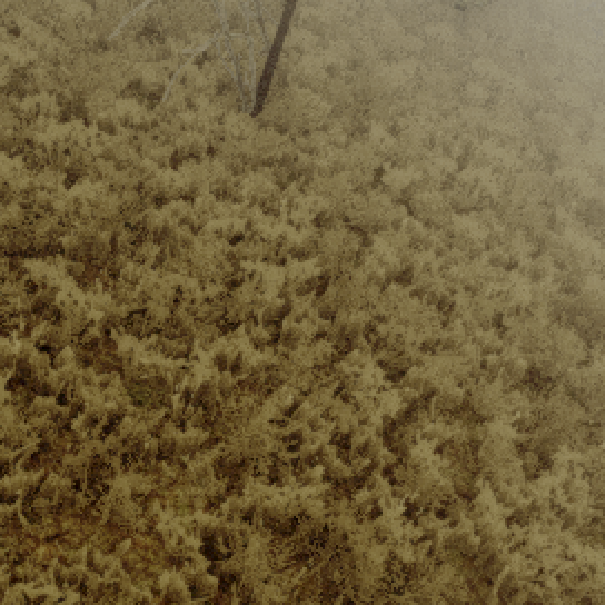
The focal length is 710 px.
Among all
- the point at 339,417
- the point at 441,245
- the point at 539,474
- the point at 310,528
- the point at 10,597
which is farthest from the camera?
the point at 441,245

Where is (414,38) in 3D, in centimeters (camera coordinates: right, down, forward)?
(220, -517, 1342)

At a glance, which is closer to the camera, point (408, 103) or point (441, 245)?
point (441, 245)

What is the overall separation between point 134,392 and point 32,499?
124cm

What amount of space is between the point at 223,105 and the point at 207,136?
0.85 m

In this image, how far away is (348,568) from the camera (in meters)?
5.27

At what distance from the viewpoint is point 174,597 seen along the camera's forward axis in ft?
17.2

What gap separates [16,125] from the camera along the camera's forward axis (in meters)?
7.53

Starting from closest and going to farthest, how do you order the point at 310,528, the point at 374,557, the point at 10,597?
the point at 10,597
the point at 374,557
the point at 310,528

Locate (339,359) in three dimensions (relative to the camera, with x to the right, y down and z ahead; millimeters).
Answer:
(390, 557, 7421)

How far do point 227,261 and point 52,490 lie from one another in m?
3.25

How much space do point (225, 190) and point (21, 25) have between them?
360 centimetres

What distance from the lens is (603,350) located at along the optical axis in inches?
337

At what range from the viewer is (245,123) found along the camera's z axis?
30.4 ft

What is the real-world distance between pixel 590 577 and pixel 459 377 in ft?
7.03

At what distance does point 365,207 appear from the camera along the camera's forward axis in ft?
29.5

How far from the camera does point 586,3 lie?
1951cm

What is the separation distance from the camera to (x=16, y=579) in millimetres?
5024

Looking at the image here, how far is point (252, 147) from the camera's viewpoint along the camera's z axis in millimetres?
8759

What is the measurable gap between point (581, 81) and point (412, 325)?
1045 centimetres

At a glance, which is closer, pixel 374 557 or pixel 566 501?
pixel 374 557

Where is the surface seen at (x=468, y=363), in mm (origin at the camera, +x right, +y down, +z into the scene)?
(1826, 641, 7829)
